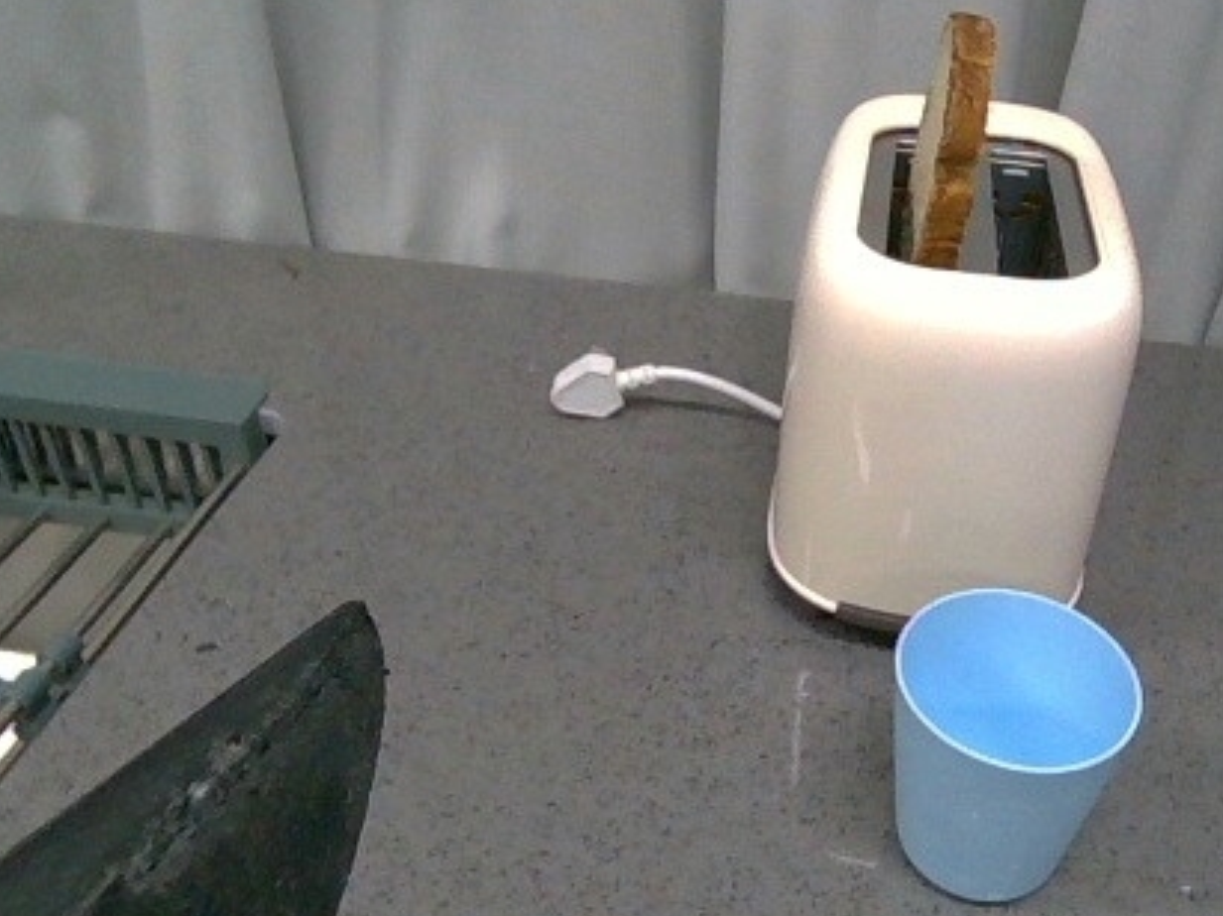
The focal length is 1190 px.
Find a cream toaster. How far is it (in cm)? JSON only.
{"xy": [956, 397], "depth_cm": 42.9}
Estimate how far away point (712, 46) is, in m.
0.678
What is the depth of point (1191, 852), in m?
0.424
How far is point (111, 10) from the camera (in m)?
0.721
